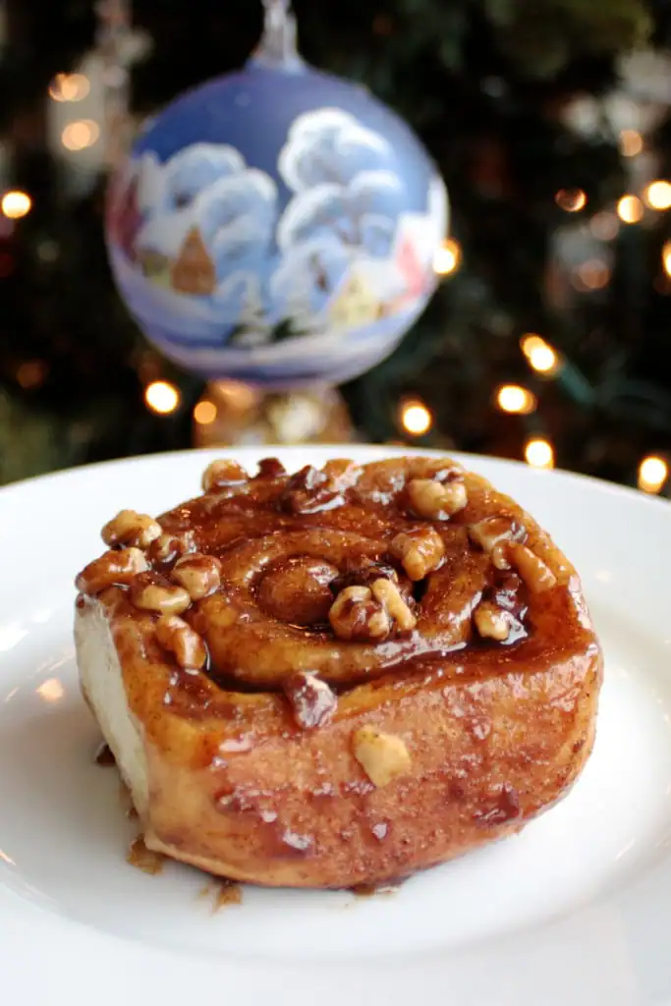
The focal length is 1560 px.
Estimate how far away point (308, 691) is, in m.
0.257
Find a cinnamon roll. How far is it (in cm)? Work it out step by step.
Position in the image: (337, 670)
Edge pixels: (80, 670), (598, 670)
Apparent span = 598 - 80 = 518 px
Actual span ~ 8.9 cm
Distance from the camera = focal length * actual span / apparent span = 1560 * 8.9 / 518 = 26.8 cm
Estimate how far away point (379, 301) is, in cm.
40.3
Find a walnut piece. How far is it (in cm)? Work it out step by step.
Position in the image: (370, 612)
Edge pixels: (329, 617), (409, 608)
Apparent span = sqrt((409 - 329)**2 + (617 - 608)**2) = 81 px
Actual span ~ 1.4 cm
Distance from the camera = focal length * actual span / apparent span = 1560 * 1.4 / 81 = 27.0 cm
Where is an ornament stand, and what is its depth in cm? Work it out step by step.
Position in the image: (269, 417)
Edge pixels: (194, 415), (350, 420)
Apparent span = sqrt((350 - 194)**2 + (420 - 415)**2) = 156 px
Actual span ~ 4.7 cm
Distance from the camera = focal length * actual span / apparent span = 1560 * 4.7 / 156 = 47.0 cm
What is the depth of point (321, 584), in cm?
27.5
